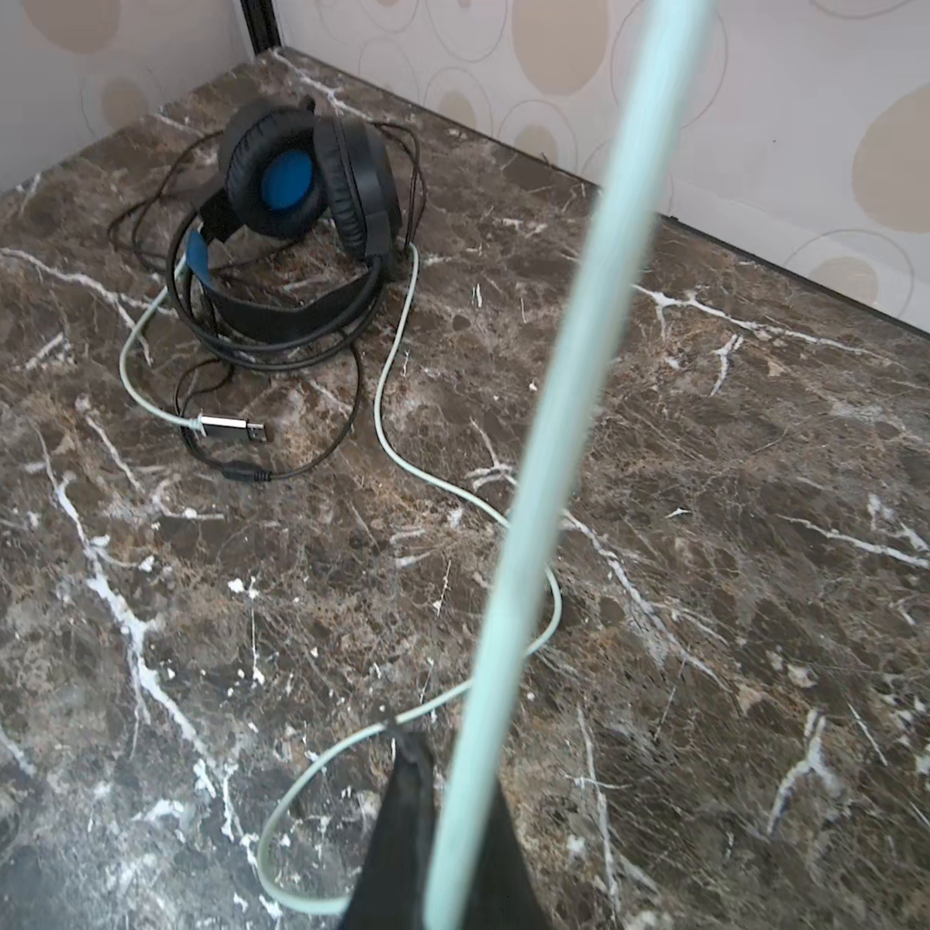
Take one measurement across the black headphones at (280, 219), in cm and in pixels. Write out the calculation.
Real size ≈ 18.4 cm
Edge pixels: (198, 187), (395, 265)
Size in the image = √((395 - 198)² + (265 - 187)²) = 212 px
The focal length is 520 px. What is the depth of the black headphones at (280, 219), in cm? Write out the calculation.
Distance from the camera = focal length × real size / size in the image = 520 × 18.4 / 212 = 45.1 cm
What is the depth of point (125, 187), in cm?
54.2
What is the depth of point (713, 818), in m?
0.27
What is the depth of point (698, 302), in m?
0.45
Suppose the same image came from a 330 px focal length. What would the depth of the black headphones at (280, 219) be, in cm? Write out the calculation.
Distance from the camera = focal length × real size / size in the image = 330 × 18.4 / 212 = 28.6 cm
